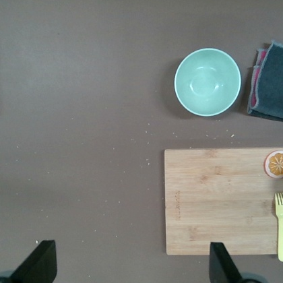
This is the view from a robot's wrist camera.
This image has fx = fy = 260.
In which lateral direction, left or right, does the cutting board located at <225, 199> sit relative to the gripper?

Pretty sure it's right.

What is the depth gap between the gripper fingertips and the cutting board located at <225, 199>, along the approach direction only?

378 mm from the fingertips.

